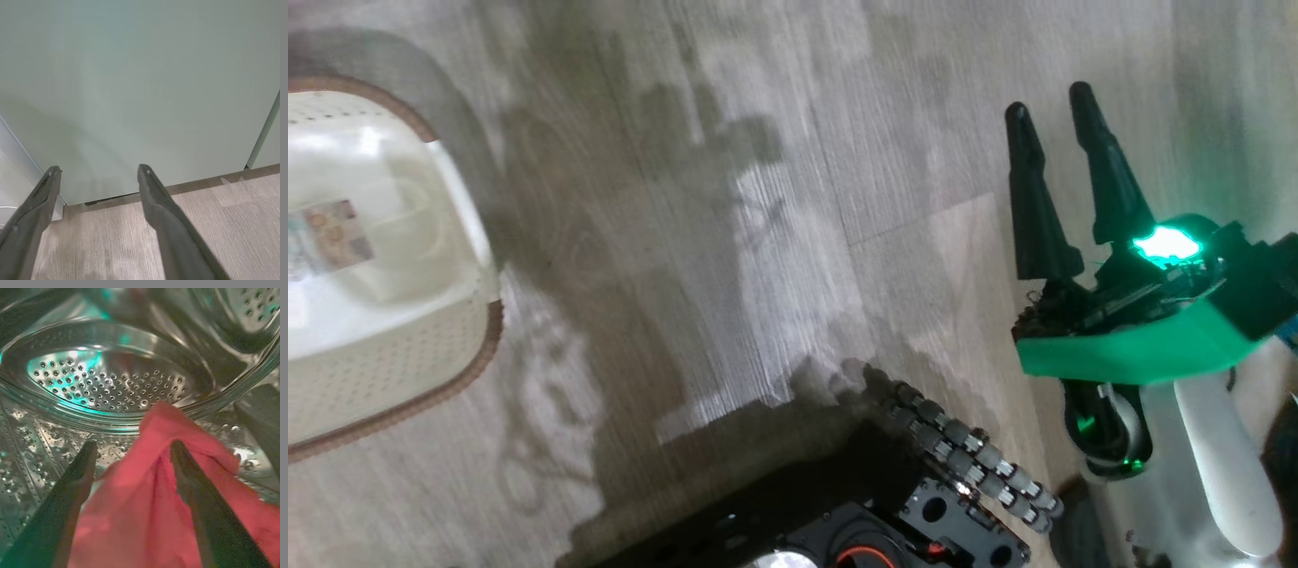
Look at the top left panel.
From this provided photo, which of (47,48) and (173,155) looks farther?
(173,155)

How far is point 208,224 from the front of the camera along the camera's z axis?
47.4 centimetres

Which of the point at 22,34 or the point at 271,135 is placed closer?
the point at 22,34

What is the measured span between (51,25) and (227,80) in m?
0.242

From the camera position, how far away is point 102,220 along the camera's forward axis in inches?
19.02

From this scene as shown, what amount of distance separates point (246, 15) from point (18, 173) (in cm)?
40.2

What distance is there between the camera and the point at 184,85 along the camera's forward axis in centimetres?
28.0

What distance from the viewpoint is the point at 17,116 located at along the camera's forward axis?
0.237 meters

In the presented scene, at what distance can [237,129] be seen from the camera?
373 millimetres

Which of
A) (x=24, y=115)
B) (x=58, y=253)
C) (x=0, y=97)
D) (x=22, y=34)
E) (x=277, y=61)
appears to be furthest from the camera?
(x=58, y=253)

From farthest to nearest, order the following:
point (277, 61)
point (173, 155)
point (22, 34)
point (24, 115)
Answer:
point (173, 155), point (277, 61), point (24, 115), point (22, 34)

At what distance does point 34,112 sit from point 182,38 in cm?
21.1

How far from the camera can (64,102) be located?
243mm

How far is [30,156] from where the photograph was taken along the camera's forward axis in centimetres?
29.3

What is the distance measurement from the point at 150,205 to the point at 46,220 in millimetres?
46

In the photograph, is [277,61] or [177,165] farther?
[177,165]

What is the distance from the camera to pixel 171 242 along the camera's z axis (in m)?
0.071

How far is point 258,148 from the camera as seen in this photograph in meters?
0.431

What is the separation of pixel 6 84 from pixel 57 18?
10.1 centimetres

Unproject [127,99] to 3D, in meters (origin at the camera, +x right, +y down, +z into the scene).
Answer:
(-0.018, -0.056, 0.269)

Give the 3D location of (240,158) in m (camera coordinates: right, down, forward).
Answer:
(0.203, 0.039, 0.440)

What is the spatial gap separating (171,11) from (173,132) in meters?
0.181

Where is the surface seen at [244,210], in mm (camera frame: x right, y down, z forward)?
(242, 166, 498)
